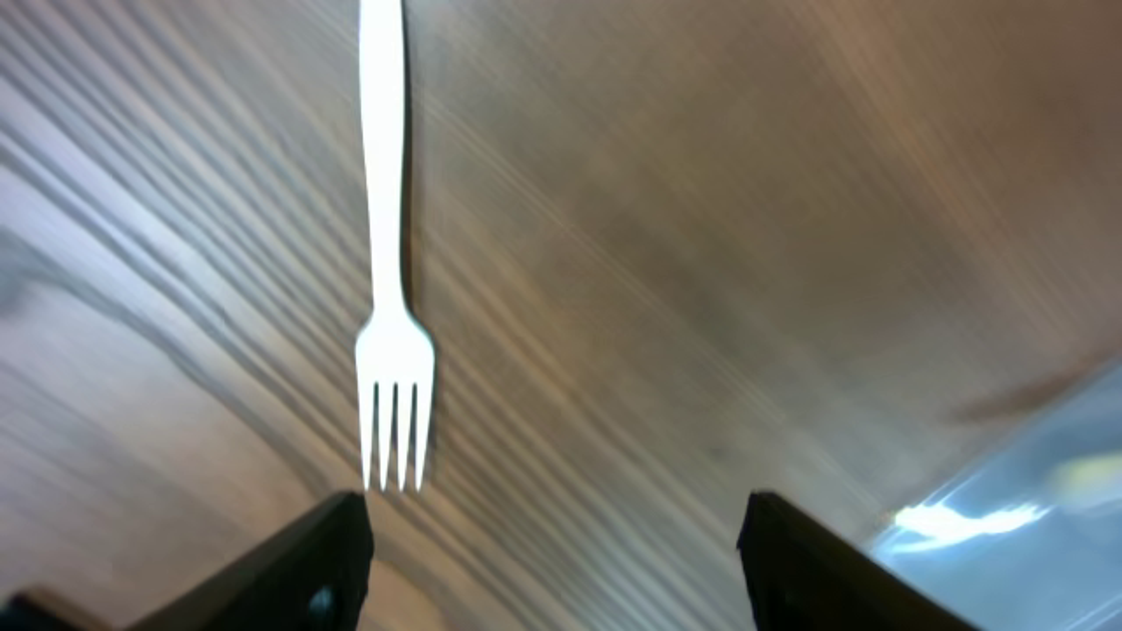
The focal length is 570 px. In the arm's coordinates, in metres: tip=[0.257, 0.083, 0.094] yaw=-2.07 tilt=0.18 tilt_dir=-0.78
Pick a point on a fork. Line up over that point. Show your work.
Fork: pixel (395, 353)
Going straight down, the gripper lands at: (543, 325)
Error right in the picture ~ -0.052 m
Error up in the picture ~ -0.009 m
Picture right, in the arm's axes = (cos(yaw), sin(yaw)) = (cos(-2.07), sin(-2.07)) = (-0.479, -0.878)
Picture up, in the arm's axes = (-sin(yaw), cos(yaw)) = (0.878, -0.479)
Move = error right * picture right + error up * picture up = -0.052 * (-0.479, -0.878) + (-0.009) * (0.878, -0.479) = (0.017, 0.050) m
Target = tip + move = (0.257, 0.083) + (0.017, 0.050) = (0.274, 0.133) m
Distance to move = sqrt(0.017**2 + 0.050**2) = 0.053 m
Lined up before moving (within 0.02 m)? 0.053 >= 0.02, so no
